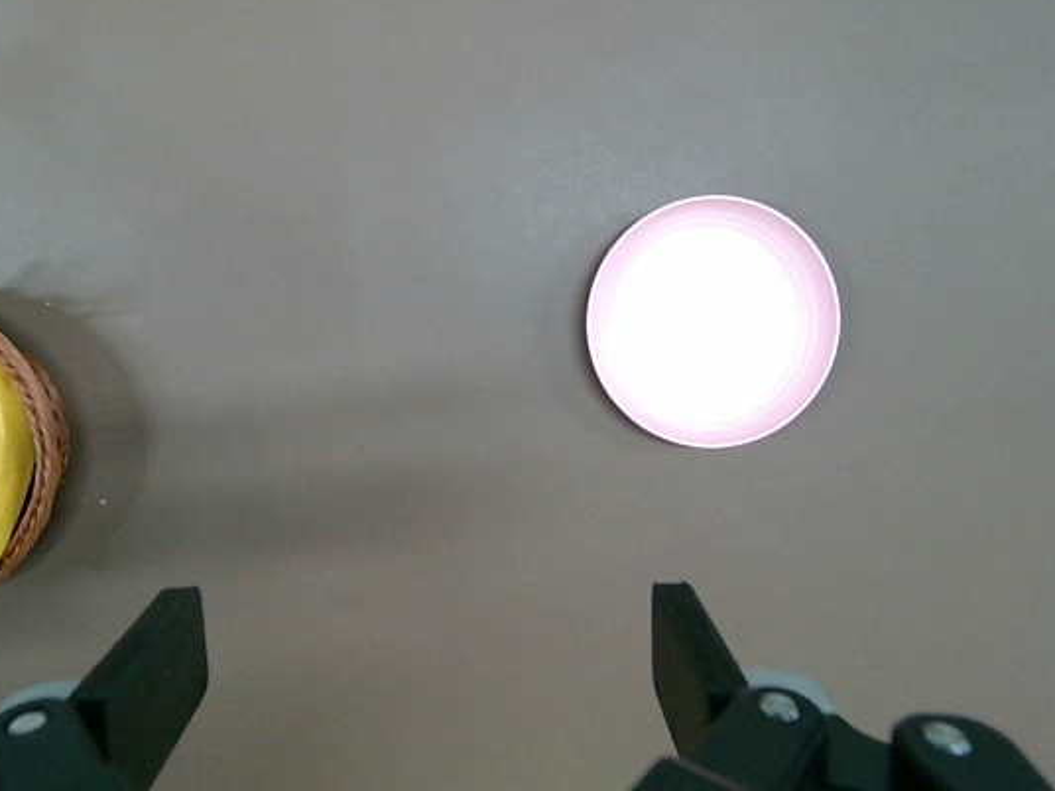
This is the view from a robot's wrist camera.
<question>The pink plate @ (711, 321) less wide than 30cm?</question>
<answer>yes</answer>
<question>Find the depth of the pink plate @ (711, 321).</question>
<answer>roughly 612mm</answer>
